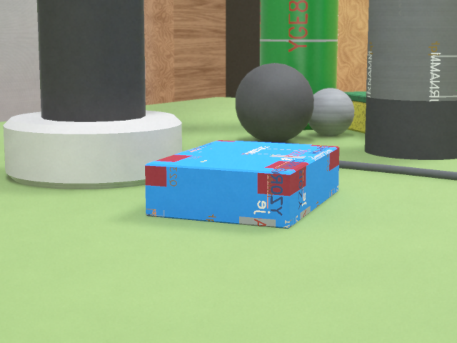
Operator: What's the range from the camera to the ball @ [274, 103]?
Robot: 0.603 m
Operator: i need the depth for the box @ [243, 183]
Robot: 0.360 m
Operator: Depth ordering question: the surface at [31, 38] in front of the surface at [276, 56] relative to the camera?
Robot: no
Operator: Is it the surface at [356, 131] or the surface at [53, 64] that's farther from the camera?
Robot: the surface at [356, 131]
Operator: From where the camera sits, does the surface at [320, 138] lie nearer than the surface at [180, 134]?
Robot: no
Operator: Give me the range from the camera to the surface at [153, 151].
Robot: 0.456 m
